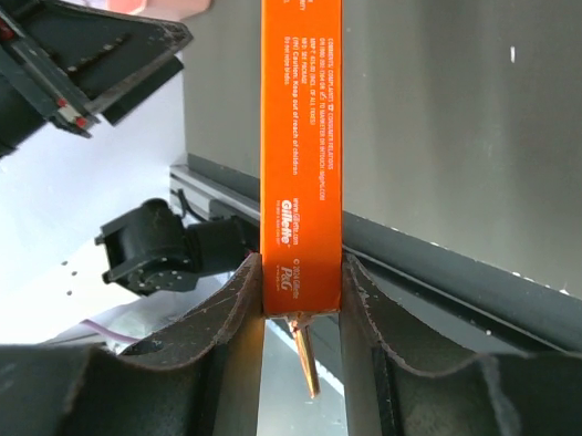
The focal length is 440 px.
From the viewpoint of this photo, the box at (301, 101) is 128 millimetres away.
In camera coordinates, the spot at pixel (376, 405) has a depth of 63 millimetres.
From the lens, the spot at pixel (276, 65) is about 128 millimetres away.
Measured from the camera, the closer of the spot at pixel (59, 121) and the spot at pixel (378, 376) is the spot at pixel (378, 376).
